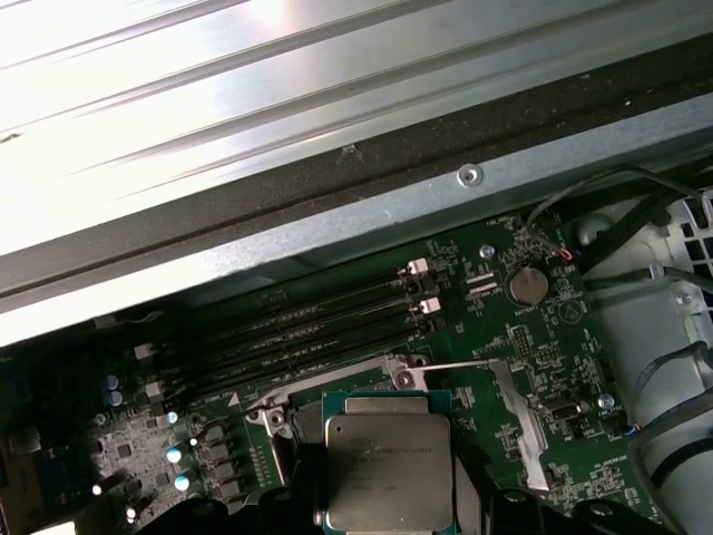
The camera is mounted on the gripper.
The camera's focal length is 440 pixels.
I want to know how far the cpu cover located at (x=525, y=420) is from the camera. That's 23.0 centimetres.
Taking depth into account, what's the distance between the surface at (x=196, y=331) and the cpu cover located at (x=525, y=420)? Best guess: 18.2 centimetres.
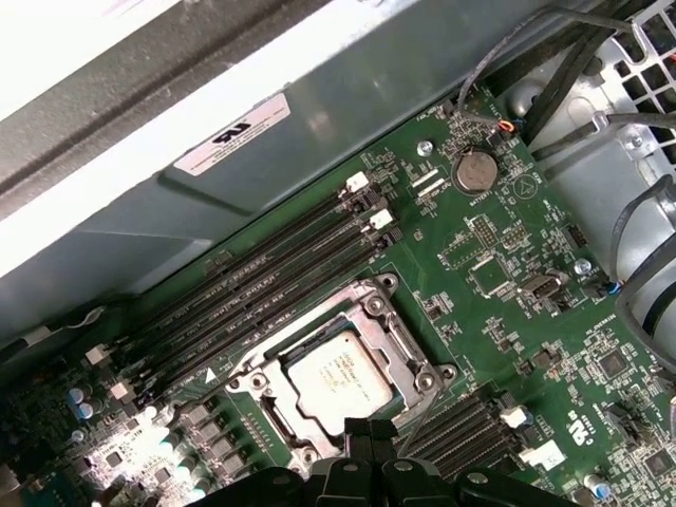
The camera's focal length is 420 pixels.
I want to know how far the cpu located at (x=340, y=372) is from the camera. That's 20.4 centimetres.
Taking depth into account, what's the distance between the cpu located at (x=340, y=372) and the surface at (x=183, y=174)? Best guess: 13.3 centimetres.
